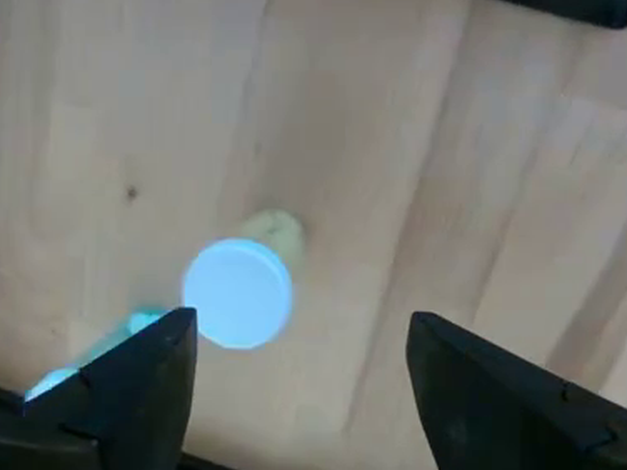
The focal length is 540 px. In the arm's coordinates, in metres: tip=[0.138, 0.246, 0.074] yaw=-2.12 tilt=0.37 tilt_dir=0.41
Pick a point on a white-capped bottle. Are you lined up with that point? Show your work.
White-capped bottle: at (239, 290)
Spot straight below the gripper: (355, 269)
Gap right in the picture ~ -0.017 m
Gap up in the picture ~ 0.006 m (measured in the arm's xy plane; from this camera angle, the point appears below the landing spot)
Picture right, in the arm's axes = (cos(yaw), sin(yaw)) = (cos(-2.12), sin(-2.12)) = (-0.522, -0.853)
Picture up, in the arm's axes = (-sin(yaw), cos(yaw)) = (0.853, -0.522)
Move = gap right * picture right + gap up * picture up = -0.017 * (-0.522, -0.853) + 0.006 * (0.853, -0.522) = (0.014, 0.011) m
New position = tip + move = (0.138, 0.246) + (0.014, 0.011) = (0.152, 0.257) m
Distance to move = sqrt(0.014**2 + 0.011**2) = 0.018 m
Lined up (within 0.02 m)? 0.018 < 0.02, so yes
